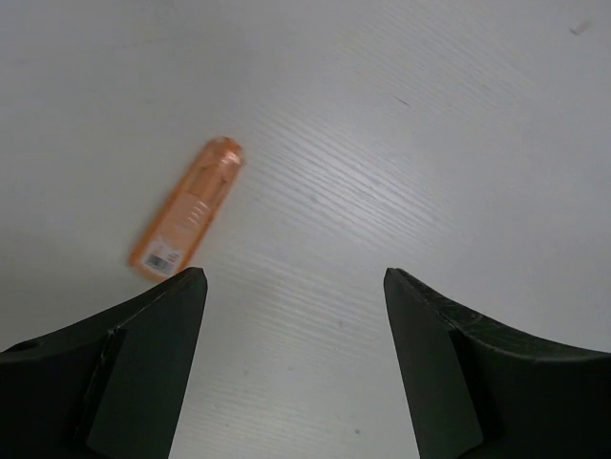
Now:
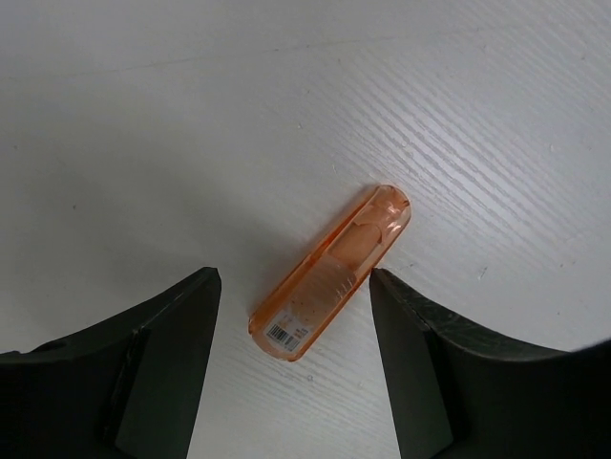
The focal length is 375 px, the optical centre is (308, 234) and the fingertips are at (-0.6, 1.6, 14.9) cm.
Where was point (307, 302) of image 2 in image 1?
[174, 231]
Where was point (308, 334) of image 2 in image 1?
[180, 257]
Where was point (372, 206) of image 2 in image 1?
[212, 152]
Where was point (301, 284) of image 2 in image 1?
[166, 219]
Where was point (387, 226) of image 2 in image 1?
[227, 166]
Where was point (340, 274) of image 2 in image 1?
[197, 206]
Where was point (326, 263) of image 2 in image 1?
[184, 199]
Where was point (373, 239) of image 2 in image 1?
[219, 177]
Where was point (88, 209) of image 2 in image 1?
out of view
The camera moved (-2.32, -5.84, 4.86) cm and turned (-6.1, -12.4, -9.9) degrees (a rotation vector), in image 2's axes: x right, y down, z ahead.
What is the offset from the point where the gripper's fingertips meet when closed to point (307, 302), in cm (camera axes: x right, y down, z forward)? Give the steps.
In image 1: (174, 231)
Lens distortion: small
Corrected for the turn = (174, 231) rotated by (6.1, 12.4, 9.9) degrees = (265, 177)
Parallax in y = 177 − 302 = -125 px
Pixels from centre = 177 − 234 = -57 px
Depth = (focal length × move down − pixels from centre × move ahead) / parallax = (375 × (-5.84) − (-57) × 4.86) / (-125) = (-2190 − (-277.02)) / (-125) = -1912.98 / (-125) = 15.3 cm
Right of the camera = (x − centre x) × depth / focal length = (307 − 308) × 15.3 / 375 = 0.0 cm
Down from the camera = (y − centre y) × depth / focal length = (302 − 234) × 15.3 / 375 = 2.8 cm
Offset = (right, down, depth) − fingertips = (0.0, 2.8, 15.3) − (-0.6, 1.6, 14.9) = (0.6, 1.2, 0.4) cm
Between the fingers? yes
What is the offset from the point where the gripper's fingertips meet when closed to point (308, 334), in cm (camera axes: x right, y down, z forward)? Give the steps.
In image 1: (180, 257)
Lens distortion: small
Corrected for the turn = (180, 257) rotated by (6.1, 12.4, 9.9) degrees = (267, 202)
Parallax in y = 202 − 334 = -132 px
Pixels from centre = 202 − 234 = -32 px
Depth = (focal length × move down − pixels from centre × move ahead) / parallax = (375 × (-5.84) − (-32) × 4.86) / (-132) = (-2190 − (-155.52)) / (-132) = -2034.48 / (-132) = 15.4 cm
Right of the camera = (x − centre x) × depth / focal length = (308 − 308) × 15.4 / 375 = 0.0 cm
Down from the camera = (y − centre y) × depth / focal length = (334 − 234) × 15.4 / 375 = 4.1 cm
Offset = (right, down, depth) − fingertips = (0.0, 4.1, 15.4) − (-0.6, 1.6, 14.9) = (0.6, 2.5, 0.5) cm
Between the fingers? no
